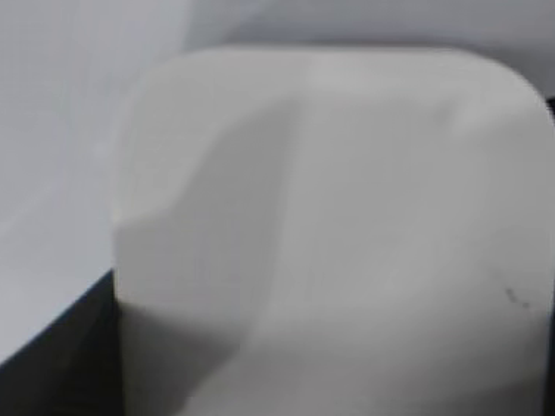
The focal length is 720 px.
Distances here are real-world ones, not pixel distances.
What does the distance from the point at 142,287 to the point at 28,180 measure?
0.141 ft

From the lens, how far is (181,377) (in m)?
0.107

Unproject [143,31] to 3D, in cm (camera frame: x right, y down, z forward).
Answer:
(-2.3, -3.0, 12.3)

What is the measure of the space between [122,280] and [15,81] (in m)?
0.046

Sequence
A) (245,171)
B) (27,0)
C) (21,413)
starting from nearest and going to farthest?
(21,413), (245,171), (27,0)

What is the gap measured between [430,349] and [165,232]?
0.134 feet

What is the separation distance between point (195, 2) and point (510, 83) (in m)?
0.055

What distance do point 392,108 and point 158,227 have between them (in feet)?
0.121

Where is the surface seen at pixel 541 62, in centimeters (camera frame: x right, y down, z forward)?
(4.4, -2.4, 11.8)

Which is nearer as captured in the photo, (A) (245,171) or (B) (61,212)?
(A) (245,171)

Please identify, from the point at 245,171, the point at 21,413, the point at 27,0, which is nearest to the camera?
the point at 21,413

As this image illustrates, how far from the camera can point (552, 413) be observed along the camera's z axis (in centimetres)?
9.9

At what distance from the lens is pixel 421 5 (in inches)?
4.58

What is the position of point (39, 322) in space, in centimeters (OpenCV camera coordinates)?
(-4.6, 2.2, 14.8)

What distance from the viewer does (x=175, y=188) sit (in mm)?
103

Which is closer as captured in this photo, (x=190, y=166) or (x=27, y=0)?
(x=190, y=166)

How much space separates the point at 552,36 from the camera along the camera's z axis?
0.116 meters

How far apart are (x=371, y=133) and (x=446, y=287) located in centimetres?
2.4

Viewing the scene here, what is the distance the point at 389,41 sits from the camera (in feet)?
0.393

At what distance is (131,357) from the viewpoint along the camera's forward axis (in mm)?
107

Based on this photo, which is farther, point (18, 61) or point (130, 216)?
point (18, 61)

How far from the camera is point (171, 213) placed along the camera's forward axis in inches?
4.08

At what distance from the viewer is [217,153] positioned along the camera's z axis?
101mm
